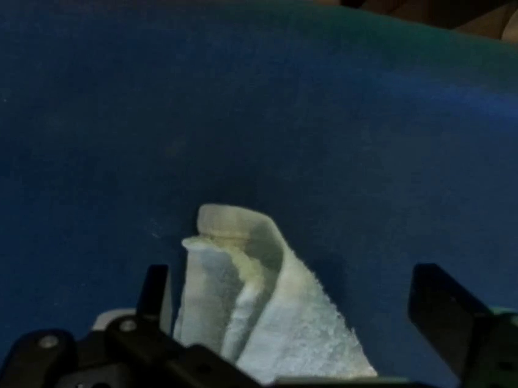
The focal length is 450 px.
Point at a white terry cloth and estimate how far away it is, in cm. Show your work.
Position in the image: (258, 312)
Edges: (187, 261), (361, 347)
Span in pixels = √((361 - 187)² + (347 - 261)²) = 194 px
True span ≈ 7.9 cm
Distance = focal length · true span / span in pixels = 450 · 7.9 / 194 = 18.3 cm
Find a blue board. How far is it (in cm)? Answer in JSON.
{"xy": [35, 126], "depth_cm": 18.5}
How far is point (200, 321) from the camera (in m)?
0.193
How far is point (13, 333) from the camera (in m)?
0.198
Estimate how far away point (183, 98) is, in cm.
18.2
